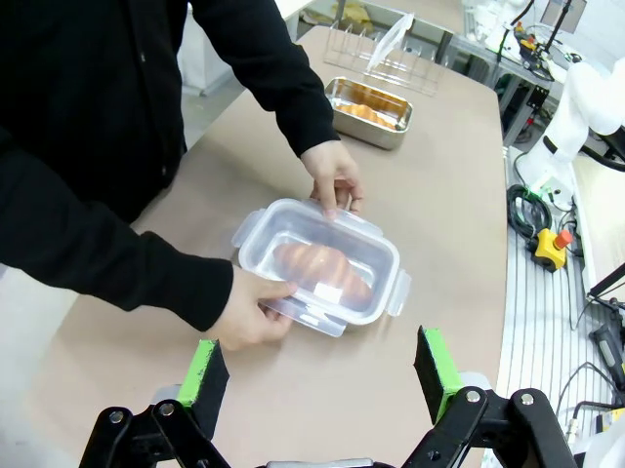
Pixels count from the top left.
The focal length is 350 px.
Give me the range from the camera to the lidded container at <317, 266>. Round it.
Approximately 45 centimeters
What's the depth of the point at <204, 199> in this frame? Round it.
Approximately 54 centimeters
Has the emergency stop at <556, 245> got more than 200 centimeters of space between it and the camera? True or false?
False
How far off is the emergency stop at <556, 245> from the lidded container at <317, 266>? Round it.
Approximately 64 centimeters
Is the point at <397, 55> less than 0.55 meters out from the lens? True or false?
False
